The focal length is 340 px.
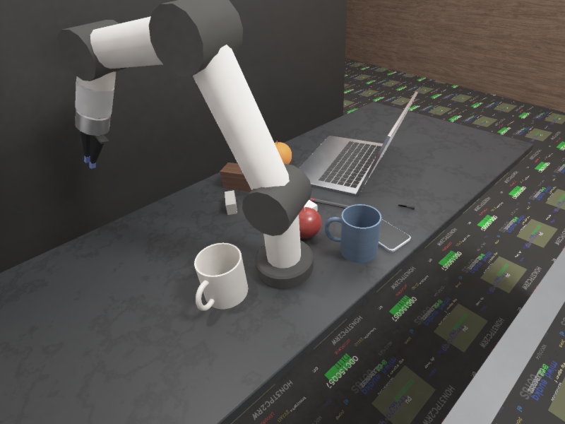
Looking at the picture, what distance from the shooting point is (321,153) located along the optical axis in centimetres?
109.7

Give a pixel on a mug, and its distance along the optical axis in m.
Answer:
[357,238], 0.683 m

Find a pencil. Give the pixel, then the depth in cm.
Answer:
[328, 203], 88.9 cm

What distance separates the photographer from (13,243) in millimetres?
930

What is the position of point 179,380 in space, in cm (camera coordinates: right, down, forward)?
(-16.8, 27.3, 54.9)

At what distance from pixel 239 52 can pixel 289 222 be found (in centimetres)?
80.6

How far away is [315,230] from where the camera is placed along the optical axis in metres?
0.763

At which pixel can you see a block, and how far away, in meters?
[230, 202], 0.882 meters

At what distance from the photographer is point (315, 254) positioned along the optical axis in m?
0.752

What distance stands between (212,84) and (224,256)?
1.108 feet

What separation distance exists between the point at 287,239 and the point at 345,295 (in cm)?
15.9

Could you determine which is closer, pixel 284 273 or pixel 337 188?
pixel 284 273

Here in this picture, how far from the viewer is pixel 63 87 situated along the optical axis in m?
0.856

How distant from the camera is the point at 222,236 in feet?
2.710

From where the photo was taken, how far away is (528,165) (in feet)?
6.788

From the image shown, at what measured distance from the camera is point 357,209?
0.732 metres

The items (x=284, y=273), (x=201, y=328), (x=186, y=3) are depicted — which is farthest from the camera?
(x=284, y=273)

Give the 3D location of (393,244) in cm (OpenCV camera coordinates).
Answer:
(24.6, 7.1, 74.9)

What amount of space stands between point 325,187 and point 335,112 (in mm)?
771

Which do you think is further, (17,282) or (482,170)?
(482,170)
